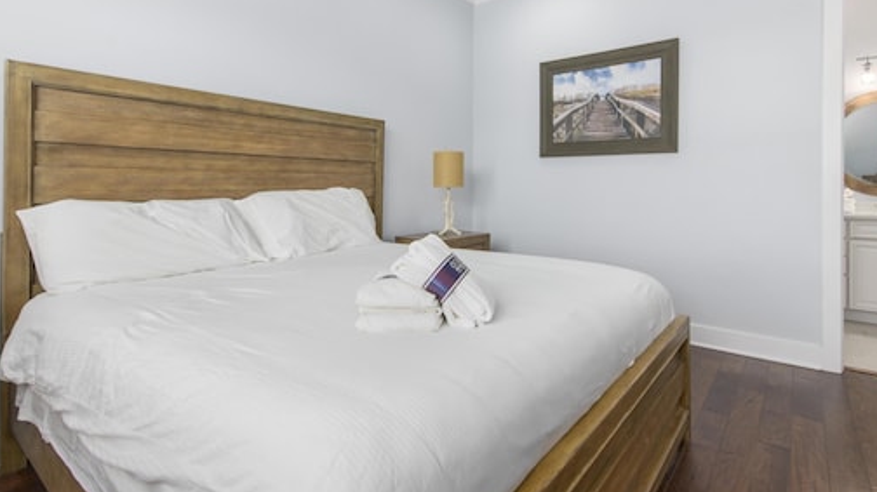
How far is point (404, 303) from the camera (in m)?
1.233
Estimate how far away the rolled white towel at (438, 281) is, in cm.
128.7
